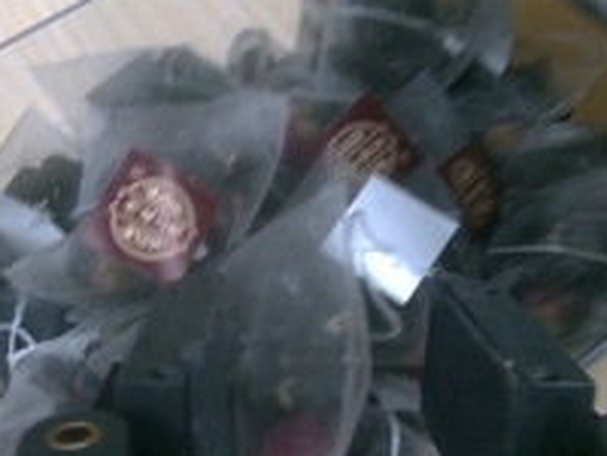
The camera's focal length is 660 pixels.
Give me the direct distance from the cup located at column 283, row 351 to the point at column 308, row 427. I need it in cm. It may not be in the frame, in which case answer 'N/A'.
N/A
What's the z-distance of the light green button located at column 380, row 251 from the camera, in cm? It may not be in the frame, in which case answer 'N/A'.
N/A
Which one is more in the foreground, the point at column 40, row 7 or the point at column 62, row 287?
The point at column 62, row 287
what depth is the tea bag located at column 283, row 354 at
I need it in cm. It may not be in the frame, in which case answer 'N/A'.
8.7 cm
